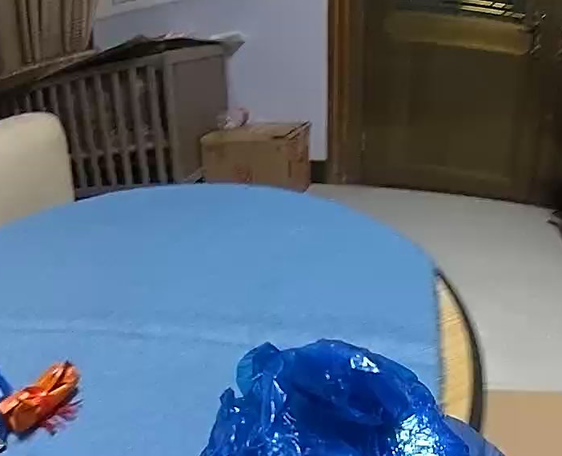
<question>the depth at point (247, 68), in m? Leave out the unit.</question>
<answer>2.73</answer>
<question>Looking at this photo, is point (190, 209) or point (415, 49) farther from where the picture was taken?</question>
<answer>point (415, 49)</answer>
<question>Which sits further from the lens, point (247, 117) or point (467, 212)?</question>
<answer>point (247, 117)</answer>
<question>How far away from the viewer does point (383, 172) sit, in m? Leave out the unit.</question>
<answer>2.79</answer>
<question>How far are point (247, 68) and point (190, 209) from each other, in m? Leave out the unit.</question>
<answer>2.18</answer>
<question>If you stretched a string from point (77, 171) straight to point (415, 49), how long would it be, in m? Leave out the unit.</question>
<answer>1.86</answer>
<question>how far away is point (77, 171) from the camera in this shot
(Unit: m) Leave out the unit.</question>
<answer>2.49</answer>
